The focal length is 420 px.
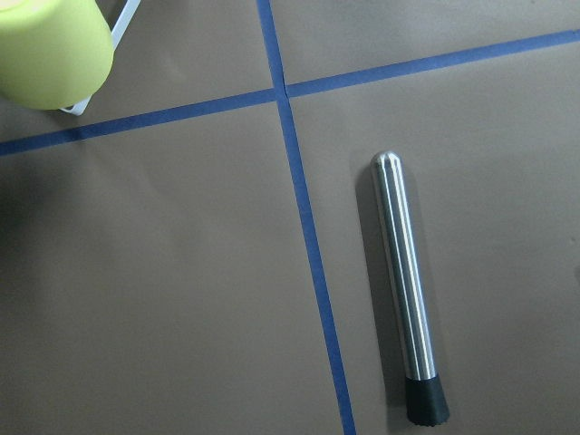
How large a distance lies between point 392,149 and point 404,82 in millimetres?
52

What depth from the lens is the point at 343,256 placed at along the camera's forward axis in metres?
0.330

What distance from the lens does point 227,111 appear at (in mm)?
320

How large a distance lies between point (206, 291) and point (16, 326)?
0.486ft

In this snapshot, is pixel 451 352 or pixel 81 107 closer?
pixel 81 107

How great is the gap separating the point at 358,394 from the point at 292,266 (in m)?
0.116

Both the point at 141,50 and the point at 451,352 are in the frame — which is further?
the point at 451,352

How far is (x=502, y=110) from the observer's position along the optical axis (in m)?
0.327

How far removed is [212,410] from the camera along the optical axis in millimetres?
333

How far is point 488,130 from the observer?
1.075 ft

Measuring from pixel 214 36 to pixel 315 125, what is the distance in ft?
0.331

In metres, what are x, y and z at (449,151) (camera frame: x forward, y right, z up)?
(0.328, 0.124, 0.053)

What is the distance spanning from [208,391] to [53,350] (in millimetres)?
124

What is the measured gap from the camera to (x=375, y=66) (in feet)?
1.057

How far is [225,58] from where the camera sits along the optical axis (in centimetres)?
31.8

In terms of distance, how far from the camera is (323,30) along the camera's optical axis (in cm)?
31.9

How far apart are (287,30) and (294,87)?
0.043m

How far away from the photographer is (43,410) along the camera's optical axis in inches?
12.93

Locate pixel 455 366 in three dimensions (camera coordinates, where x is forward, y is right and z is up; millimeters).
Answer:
(338, 132, -118)

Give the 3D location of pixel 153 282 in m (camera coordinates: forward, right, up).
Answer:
(0.326, -0.106, -0.048)
